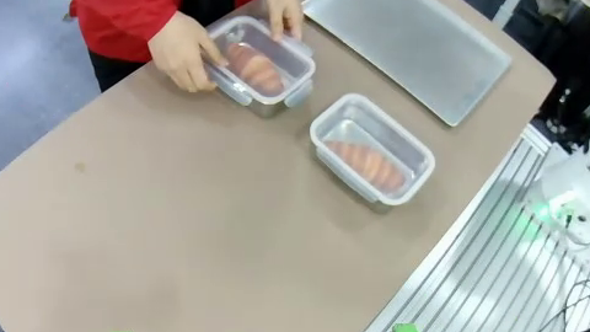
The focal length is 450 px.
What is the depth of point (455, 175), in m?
0.746
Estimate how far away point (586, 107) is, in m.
1.744
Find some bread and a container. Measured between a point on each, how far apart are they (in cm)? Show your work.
Bread: at (248, 63), depth ~ 75.0 cm
Container: at (353, 129), depth ~ 75.8 cm
Difference in the image plane ~ 21.6 cm
Depth difference = 75.8 - 75.0 = 0.8 cm
Straight-line distance = sqrt(difference in the image plane**2 + depth difference**2) = sqrt(21.6**2 + 0.8**2) = 21.6 cm
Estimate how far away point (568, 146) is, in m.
1.879
